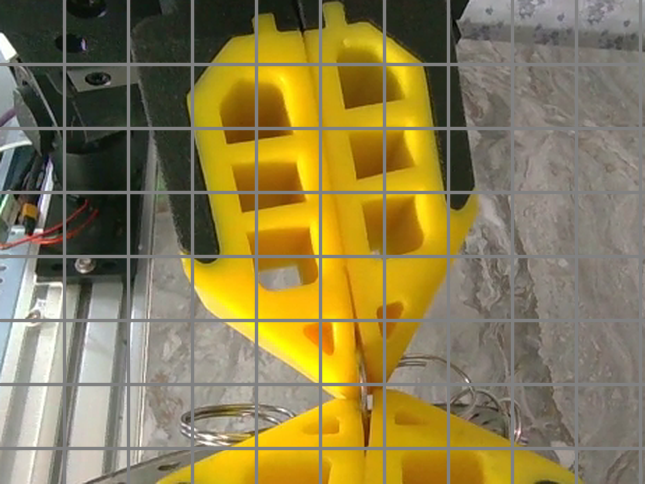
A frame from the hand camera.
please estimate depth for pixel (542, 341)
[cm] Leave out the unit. 44.3
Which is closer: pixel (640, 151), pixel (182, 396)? pixel (182, 396)
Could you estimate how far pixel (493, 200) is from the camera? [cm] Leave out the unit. 53.2
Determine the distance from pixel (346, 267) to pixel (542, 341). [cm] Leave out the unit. 40.4
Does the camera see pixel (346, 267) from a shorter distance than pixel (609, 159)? yep
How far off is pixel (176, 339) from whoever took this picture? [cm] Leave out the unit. 40.5
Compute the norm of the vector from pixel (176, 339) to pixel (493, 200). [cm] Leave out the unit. 32.3
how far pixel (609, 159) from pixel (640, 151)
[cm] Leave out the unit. 5.2
